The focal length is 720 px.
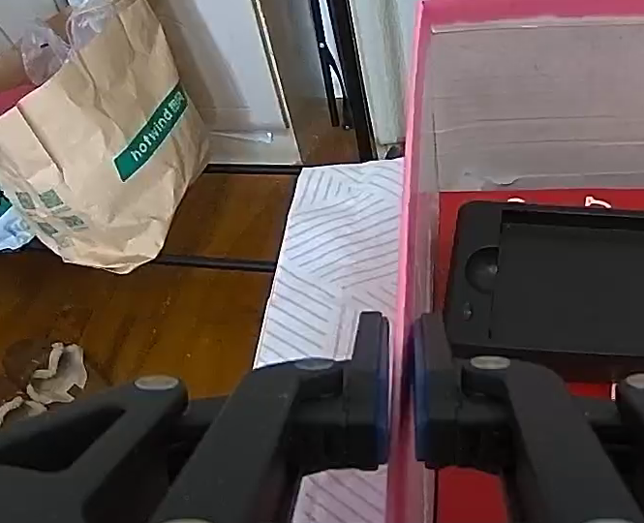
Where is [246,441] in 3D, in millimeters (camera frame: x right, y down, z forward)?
(-9, 21, 81)

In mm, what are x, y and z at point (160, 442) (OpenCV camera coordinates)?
(-20, 22, 86)

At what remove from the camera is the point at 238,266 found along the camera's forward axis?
1208 millimetres

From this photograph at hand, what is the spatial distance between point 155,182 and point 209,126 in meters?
0.31

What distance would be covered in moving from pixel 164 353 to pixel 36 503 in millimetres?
1083

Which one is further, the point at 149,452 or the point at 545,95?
the point at 545,95

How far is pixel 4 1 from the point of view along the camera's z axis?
1113 millimetres

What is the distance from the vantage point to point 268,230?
4.111ft

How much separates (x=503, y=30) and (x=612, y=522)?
8.20 inches

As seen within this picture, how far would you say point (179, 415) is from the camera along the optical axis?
0.09 metres

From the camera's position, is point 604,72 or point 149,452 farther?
point 604,72

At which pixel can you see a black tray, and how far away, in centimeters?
(577, 286), 24.4 centimeters

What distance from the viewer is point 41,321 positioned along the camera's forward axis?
120.9 centimetres

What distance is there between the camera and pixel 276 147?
4.357ft

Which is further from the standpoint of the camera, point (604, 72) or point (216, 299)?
point (216, 299)

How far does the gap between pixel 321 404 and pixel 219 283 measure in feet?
3.65

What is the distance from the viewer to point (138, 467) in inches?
3.17

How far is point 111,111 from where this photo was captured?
94.3 cm

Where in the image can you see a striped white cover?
[330, 261]
